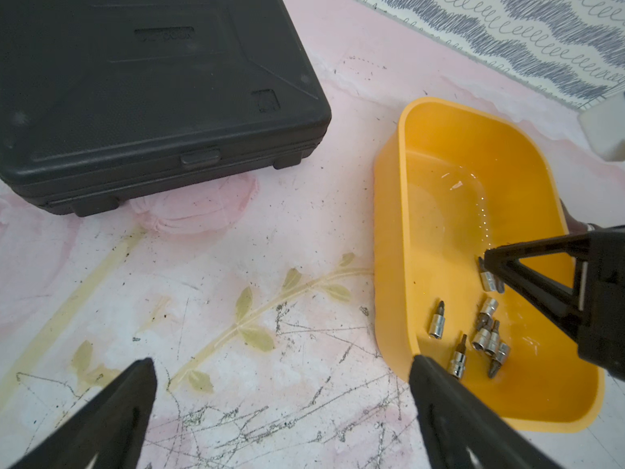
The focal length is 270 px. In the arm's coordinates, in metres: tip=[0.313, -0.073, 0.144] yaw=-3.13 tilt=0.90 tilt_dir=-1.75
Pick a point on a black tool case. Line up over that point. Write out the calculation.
Black tool case: at (154, 88)
Going straight down, the gripper lands at: (245, 358)
Error right in the picture ≈ -0.079 m
Error up in the picture ≈ 0.164 m
Picture right, in the arm's axes = (cos(yaw), sin(yaw)) = (cos(-3.13), sin(-3.13)) = (-1.000, -0.012)
Picture up, in the arm's axes = (-sin(yaw), cos(yaw)) = (0.012, -1.000)
Move = error right × picture right + error up × picture up = -0.079 × (-1.000, -0.012) + 0.164 × (0.012, -1.000) = (0.081, -0.163) m
New position = tip + move = (0.313, -0.073) + (0.081, -0.163) = (0.394, -0.236) m
Length of the move = √(0.081² + (-0.163)²) = 0.182 m
Already lined up (within 0.02 m)? 0.182 ≥ 0.02, so no
